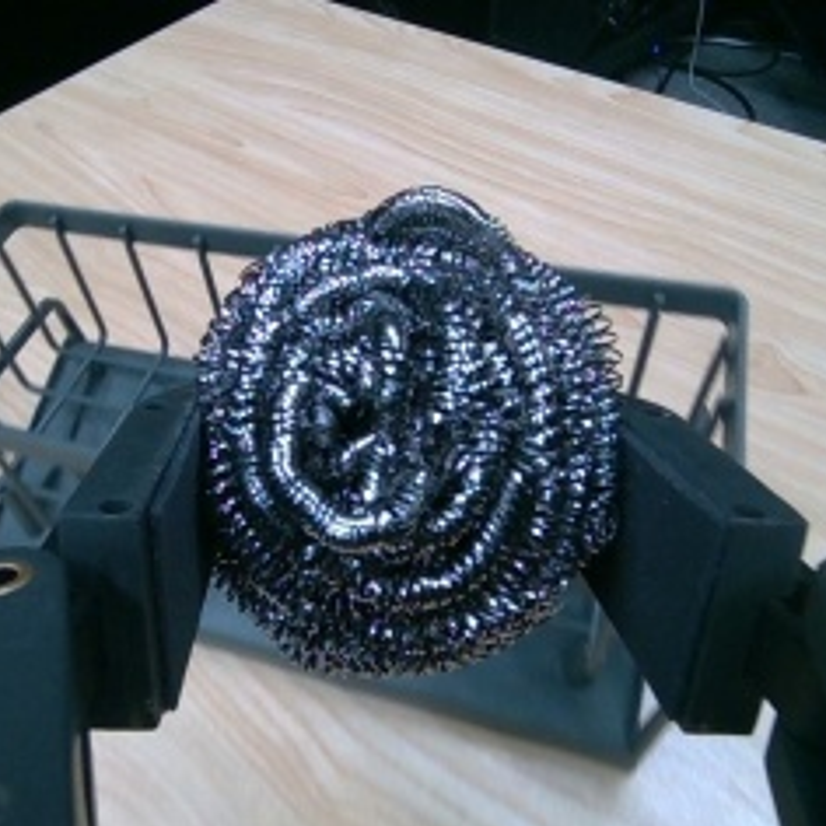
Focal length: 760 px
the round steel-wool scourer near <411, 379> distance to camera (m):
0.082
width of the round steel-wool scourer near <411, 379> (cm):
4.7
